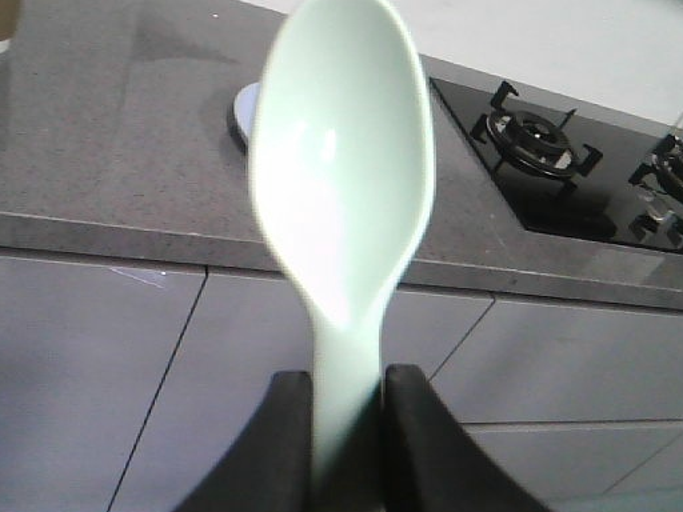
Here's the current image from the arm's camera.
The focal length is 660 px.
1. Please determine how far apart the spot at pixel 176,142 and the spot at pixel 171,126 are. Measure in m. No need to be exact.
0.03 m.
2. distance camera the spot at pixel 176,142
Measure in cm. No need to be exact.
75 cm.
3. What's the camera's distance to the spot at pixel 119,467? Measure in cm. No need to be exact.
91 cm.
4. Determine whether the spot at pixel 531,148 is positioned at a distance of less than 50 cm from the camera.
No.
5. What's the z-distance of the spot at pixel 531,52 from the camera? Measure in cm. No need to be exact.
137 cm.
